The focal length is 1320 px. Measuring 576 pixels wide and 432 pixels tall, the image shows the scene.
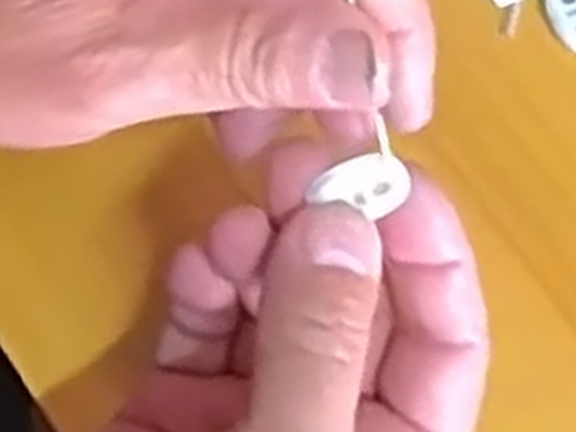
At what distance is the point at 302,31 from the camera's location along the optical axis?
25.7cm

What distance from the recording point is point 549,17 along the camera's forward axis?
1.233 ft

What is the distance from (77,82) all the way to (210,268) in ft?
0.212

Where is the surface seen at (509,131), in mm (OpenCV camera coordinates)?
(64, -24, 376)

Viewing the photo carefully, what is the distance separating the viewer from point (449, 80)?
38.0 cm

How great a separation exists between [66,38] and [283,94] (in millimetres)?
42

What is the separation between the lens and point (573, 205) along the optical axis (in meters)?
0.370

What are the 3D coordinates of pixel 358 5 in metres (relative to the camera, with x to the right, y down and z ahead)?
(0.014, -0.041, 0.258)

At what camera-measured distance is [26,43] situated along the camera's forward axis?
0.252 m

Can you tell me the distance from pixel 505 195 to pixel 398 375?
0.287ft

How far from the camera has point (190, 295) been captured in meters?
0.308

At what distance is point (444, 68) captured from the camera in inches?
14.98

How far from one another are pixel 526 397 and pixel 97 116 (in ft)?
0.520

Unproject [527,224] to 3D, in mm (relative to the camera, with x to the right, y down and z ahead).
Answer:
(68, 3, 373)

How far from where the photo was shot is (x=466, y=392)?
1.008 ft

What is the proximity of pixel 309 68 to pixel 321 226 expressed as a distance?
4.0 centimetres

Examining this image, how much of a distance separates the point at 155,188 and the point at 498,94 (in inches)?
3.98

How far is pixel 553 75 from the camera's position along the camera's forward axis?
1.228 feet
